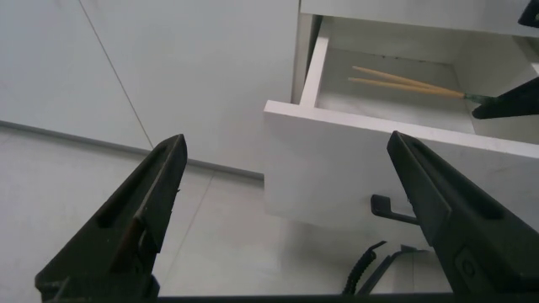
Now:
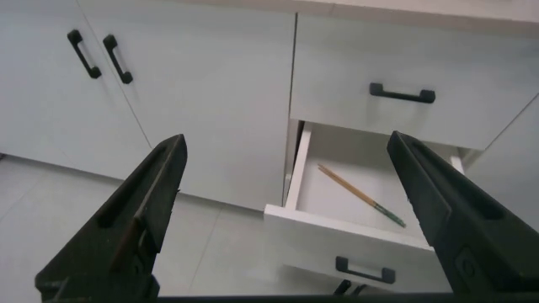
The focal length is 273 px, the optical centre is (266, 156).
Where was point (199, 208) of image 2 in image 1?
[186, 175]
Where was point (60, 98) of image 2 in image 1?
out of view
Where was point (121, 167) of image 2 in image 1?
[90, 119]
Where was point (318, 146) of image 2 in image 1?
[334, 81]
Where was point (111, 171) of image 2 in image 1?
[80, 127]
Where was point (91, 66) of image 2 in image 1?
out of view
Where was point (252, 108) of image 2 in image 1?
out of view
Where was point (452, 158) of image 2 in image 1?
[532, 66]
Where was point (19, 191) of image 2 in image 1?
out of view
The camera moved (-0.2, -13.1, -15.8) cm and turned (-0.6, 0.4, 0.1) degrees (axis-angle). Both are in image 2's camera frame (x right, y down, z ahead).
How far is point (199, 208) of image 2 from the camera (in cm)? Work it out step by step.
Match in image 1: (186, 175)
Lens distortion: small
With the camera's turn undone = (186, 175) rotated by (0.6, -0.4, -0.1) degrees = (184, 172)
Shift in y = 172 - 208 = -36 px
Pixels from centre = 172 - 156 = 16 px
Depth = (focal length · move down - pixels from centre · move ahead) / shift = (273 · (-13.1) - 16 · (-15.8)) / (-36) = (-3576.3 - (-252.8)) / (-36) = -3323.5 / (-36) = 92.3 cm
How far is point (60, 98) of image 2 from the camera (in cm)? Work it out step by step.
Match in image 1: out of view, so can't triangulate
Depth ≈ 63.5 cm
